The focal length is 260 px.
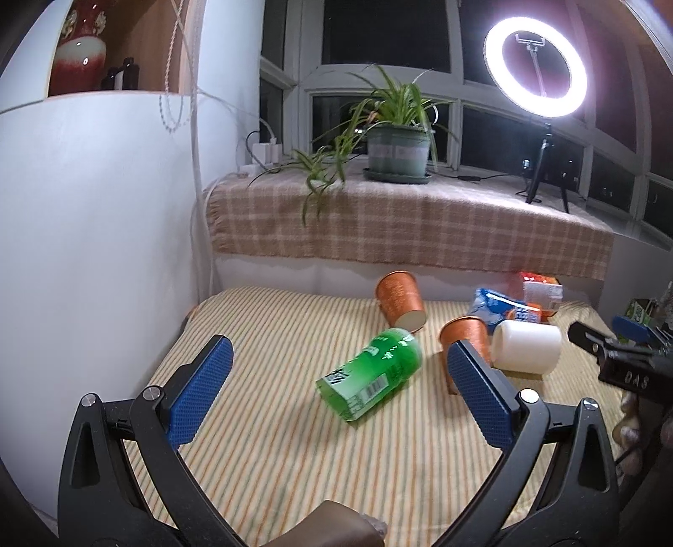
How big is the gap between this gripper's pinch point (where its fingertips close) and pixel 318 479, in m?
0.177

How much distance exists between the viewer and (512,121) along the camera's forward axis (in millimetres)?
892

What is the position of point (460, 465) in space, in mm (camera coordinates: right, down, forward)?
(126, 203, 184)

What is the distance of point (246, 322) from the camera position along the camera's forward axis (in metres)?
0.401

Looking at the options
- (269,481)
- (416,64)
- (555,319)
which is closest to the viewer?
(269,481)

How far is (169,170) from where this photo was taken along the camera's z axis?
1.150 ft

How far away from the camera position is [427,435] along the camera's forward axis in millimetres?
224

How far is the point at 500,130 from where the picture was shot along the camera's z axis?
0.927 metres

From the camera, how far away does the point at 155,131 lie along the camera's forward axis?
0.291 metres

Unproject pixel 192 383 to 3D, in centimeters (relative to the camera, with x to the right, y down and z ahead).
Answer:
(-5.0, 4.0, 7.3)

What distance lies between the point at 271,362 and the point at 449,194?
38.9cm

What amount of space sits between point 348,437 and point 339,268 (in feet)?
1.003

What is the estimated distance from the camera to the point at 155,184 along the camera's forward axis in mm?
322

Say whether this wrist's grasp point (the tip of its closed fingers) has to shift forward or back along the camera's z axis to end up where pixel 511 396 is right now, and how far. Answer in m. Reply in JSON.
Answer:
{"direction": "back", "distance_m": 0.066}

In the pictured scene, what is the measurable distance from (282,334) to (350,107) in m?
1.040

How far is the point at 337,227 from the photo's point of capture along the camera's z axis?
441 mm

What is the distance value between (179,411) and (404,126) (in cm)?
50.7

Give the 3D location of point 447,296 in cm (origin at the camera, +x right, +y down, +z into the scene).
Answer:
(21.4, 5.9, 47.0)

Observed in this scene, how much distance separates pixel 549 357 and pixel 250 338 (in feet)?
1.414

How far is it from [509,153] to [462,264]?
3.202 ft

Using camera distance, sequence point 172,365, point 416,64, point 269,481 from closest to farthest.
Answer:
1. point 269,481
2. point 172,365
3. point 416,64

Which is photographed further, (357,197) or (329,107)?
(329,107)

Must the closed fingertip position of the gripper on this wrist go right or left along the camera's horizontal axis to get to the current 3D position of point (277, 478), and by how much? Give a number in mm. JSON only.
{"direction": "left", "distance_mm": 57}

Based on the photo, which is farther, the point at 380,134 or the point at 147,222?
the point at 380,134

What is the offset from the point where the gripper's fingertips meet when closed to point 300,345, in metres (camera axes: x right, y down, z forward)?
(-0.052, 0.078, 0.227)

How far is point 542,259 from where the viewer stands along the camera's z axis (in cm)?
40.6
